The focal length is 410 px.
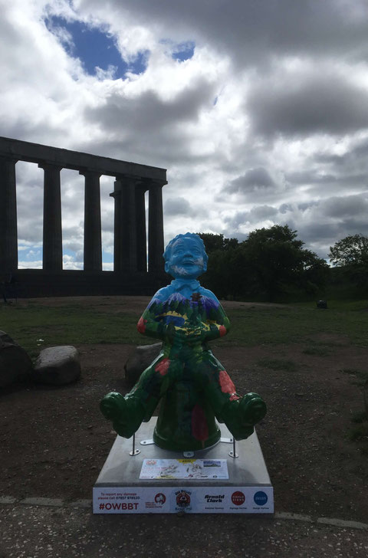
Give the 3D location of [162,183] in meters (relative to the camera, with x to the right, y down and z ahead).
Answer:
(-2.61, -11.82, 50.59)

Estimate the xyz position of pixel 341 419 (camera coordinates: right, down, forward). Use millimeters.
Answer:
(2746, 2452, 7125)

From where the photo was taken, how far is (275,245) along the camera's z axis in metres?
44.4

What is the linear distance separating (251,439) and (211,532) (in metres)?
1.51

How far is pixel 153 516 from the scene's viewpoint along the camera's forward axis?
436cm

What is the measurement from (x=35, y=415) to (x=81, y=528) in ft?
12.1

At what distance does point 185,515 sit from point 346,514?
1.78 metres

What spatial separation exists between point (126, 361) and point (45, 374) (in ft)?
6.53

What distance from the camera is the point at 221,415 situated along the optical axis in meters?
4.82

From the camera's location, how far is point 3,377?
28.0 feet

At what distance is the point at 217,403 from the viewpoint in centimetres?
489

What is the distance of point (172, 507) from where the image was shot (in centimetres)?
438

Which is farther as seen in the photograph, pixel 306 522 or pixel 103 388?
pixel 103 388

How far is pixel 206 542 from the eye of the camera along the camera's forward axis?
3953 millimetres

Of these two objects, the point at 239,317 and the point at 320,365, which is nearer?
the point at 320,365

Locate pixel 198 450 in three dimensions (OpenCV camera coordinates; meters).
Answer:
(0.19, 2.13, 5.09)

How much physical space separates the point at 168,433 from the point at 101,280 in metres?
38.7

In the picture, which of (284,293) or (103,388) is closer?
(103,388)

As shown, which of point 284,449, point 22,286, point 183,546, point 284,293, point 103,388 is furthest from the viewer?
point 284,293

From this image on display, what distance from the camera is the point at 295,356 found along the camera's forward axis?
11.9 meters

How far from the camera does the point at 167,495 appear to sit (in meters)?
4.38

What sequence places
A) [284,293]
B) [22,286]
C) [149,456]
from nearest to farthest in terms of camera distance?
[149,456] < [22,286] < [284,293]

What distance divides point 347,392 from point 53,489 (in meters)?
6.07
